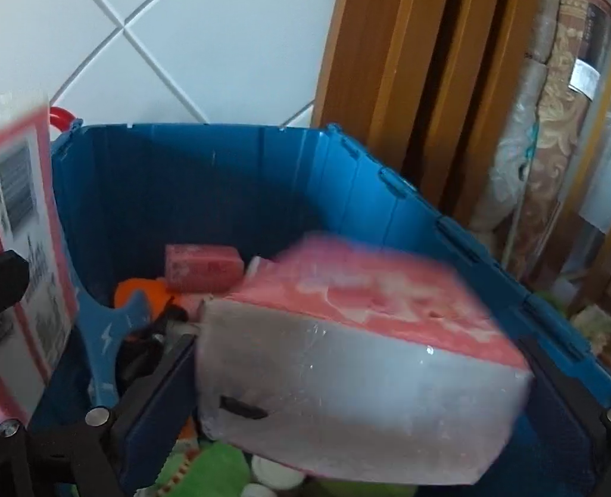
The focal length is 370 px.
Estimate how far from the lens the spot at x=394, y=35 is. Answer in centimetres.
Somewhere near 64.5 cm.
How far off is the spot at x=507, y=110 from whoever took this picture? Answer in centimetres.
It's about 77.2 cm away.
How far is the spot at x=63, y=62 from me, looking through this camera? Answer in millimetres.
It's about 563 mm away.
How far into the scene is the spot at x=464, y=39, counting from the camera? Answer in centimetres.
Maybe 63.3 cm.
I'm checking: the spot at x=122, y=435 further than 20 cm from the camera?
No
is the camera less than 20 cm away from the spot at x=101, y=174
No
